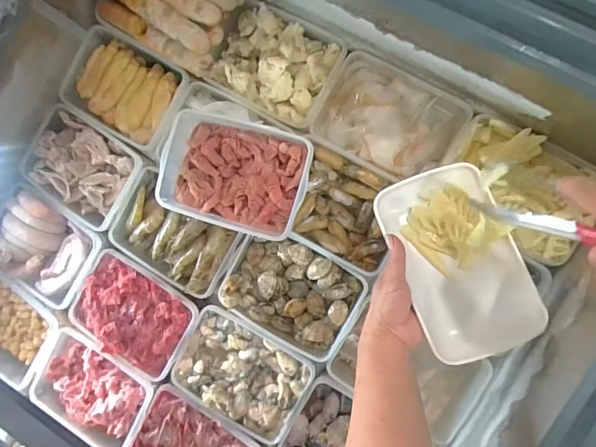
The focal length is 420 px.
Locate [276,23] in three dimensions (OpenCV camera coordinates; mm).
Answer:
(-30, -269, 570)

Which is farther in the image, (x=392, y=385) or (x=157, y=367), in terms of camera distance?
(x=157, y=367)

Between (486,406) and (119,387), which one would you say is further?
(119,387)

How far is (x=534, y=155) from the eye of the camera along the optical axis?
511 millimetres

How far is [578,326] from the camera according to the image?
0.430 metres

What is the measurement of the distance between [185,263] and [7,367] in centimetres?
39.6

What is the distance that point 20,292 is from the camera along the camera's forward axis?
0.640 m

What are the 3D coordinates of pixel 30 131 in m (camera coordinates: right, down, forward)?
(-0.390, -0.134, 0.602)

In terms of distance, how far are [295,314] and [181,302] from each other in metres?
0.161

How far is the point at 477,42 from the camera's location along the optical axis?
41.8 centimetres

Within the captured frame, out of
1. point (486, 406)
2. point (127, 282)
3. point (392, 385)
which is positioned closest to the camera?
point (392, 385)

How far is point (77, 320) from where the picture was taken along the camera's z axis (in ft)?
2.042

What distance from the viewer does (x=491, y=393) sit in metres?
0.514

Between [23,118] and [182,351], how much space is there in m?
0.398

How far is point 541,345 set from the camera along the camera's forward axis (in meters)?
0.469

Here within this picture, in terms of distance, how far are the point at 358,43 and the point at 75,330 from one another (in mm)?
576

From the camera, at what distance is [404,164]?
56.5cm

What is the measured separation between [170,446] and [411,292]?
1.343 ft

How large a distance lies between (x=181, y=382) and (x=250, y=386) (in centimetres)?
9.9

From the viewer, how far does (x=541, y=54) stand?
0.391m

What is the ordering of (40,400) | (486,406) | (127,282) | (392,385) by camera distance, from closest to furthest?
(392,385) < (486,406) < (127,282) < (40,400)

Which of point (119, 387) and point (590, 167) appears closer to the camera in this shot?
point (590, 167)

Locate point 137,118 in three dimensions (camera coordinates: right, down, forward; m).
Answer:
(-0.238, -0.155, 0.618)
